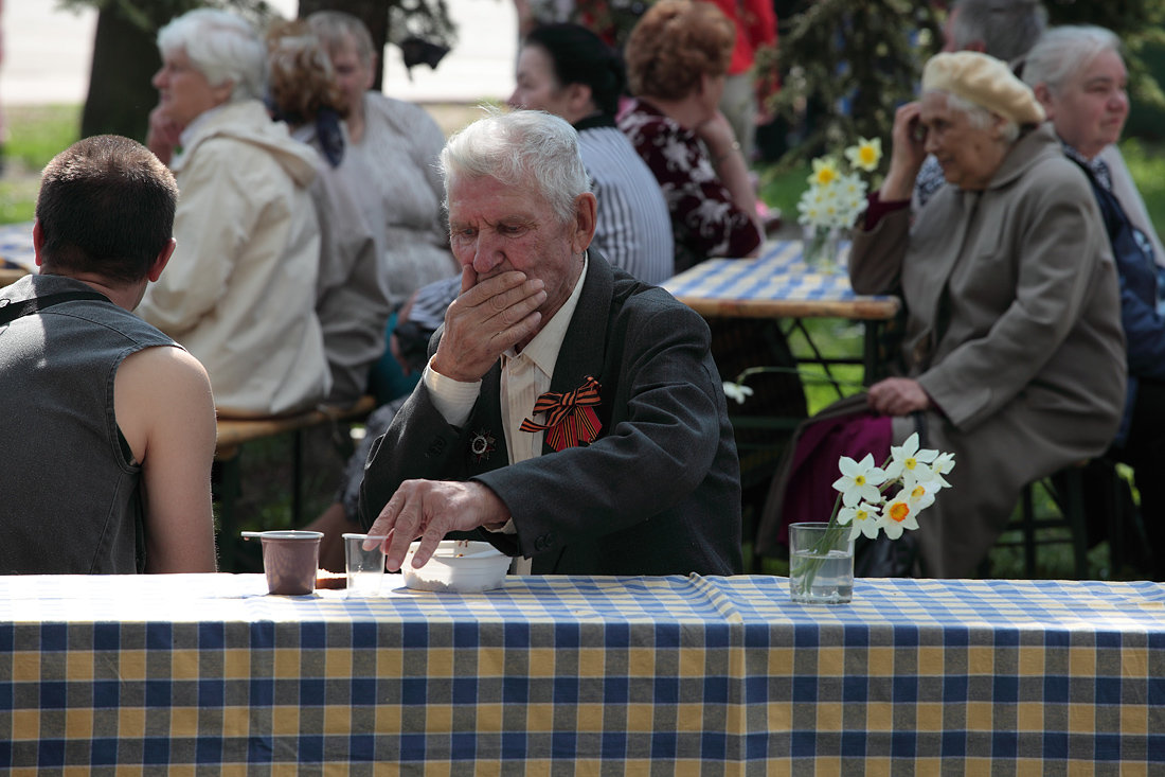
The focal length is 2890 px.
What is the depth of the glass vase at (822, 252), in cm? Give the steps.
Edge pixels: (822, 227), (822, 272)
Physical size ≈ 17.0 cm
Apparent size = 272 - 227 = 45 px
Depth = focal length × physical size / apparent size = 2890 × 17.0 / 45 = 1091.8 cm
